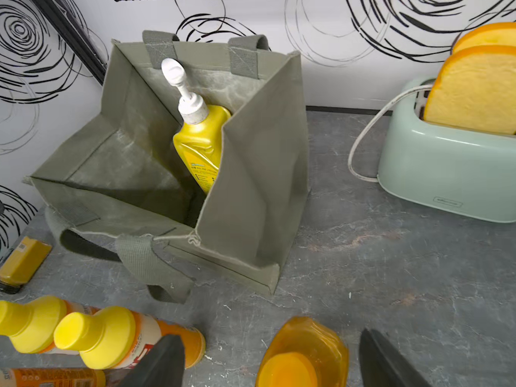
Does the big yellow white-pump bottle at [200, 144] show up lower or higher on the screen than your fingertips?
Higher
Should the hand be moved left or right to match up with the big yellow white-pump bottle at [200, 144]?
Left
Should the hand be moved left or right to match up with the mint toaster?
Right
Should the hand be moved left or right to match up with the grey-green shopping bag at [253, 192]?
Left
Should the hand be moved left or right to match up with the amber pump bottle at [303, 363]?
Right
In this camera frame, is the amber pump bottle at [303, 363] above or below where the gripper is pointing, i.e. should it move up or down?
Down
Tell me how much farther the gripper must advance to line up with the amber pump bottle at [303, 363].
3.7 centimeters
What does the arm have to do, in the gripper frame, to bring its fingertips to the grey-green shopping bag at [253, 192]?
Left: 2.4 centimeters; down: 4.4 centimeters; forward: 21.5 centimeters
